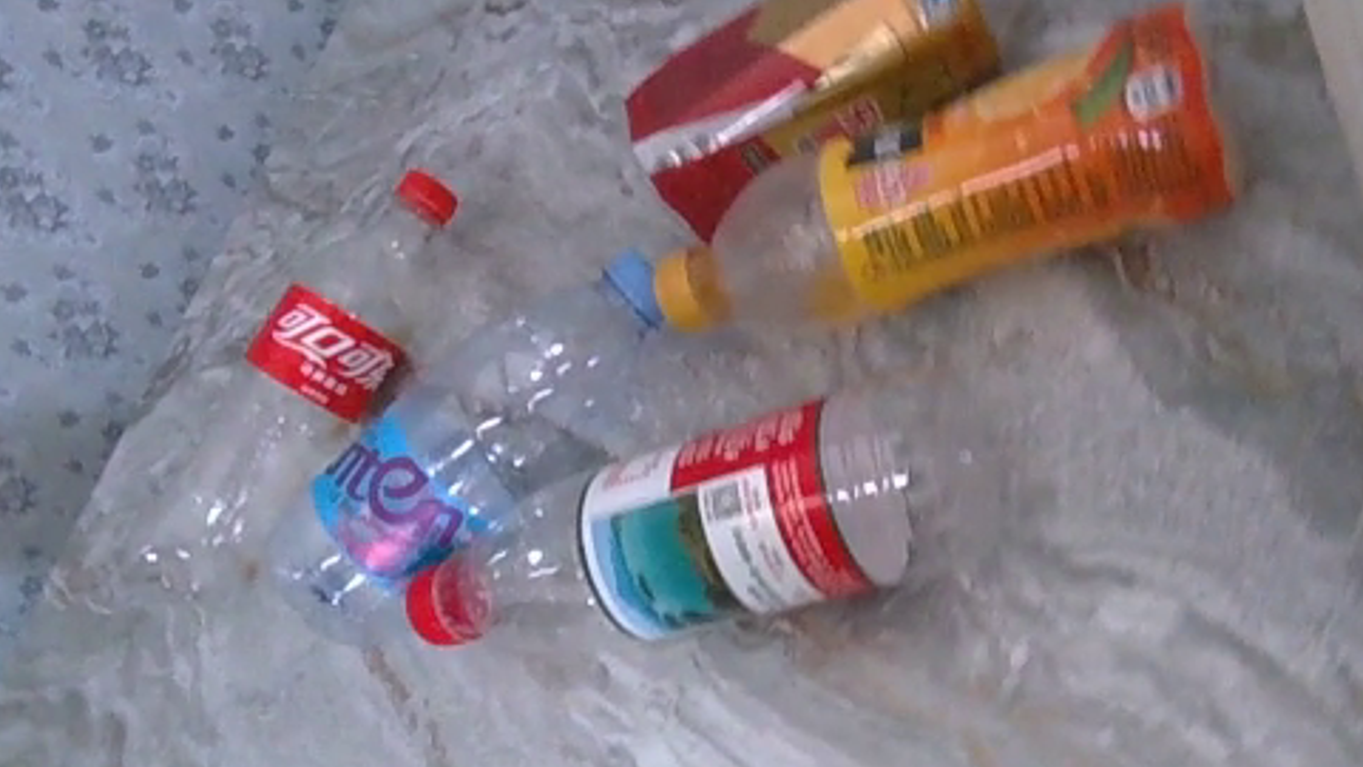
- The arm must reach the blue cap at column 628, row 271, starting from the bottle at column 844, row 495; which direction across the image is that, right or left?
= left
- Drawing a vertical divider line midway between the blue cap at column 628, row 271 and the bottle at column 844, row 495, which side of it is the bottle at column 844, row 495 on, right or left?
= right
